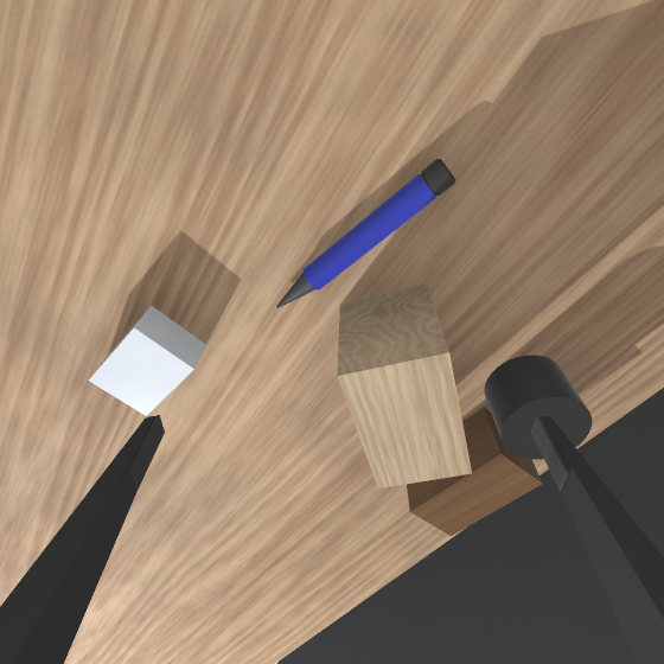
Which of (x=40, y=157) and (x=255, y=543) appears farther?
(x=255, y=543)

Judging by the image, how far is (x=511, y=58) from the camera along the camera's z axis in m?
0.142

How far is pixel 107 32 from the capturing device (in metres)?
0.142

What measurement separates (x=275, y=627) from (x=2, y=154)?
0.367 meters

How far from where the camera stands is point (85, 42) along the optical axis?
0.470 feet

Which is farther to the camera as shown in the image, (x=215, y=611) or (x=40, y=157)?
(x=215, y=611)

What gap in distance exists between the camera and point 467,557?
713mm

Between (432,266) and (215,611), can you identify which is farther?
(215,611)

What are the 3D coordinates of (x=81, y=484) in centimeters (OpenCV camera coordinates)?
(-15.0, 9.1, 26.5)

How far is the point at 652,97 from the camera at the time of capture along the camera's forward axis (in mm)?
146

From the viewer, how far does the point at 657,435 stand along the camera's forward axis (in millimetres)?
549

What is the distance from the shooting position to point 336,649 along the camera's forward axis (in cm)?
88.9

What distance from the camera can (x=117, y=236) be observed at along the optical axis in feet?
0.587

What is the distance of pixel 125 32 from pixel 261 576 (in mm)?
321

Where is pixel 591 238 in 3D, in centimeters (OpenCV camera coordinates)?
(10.1, -3.6, 17.3)

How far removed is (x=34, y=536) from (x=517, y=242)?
345 millimetres

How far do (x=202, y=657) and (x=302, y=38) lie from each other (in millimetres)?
466
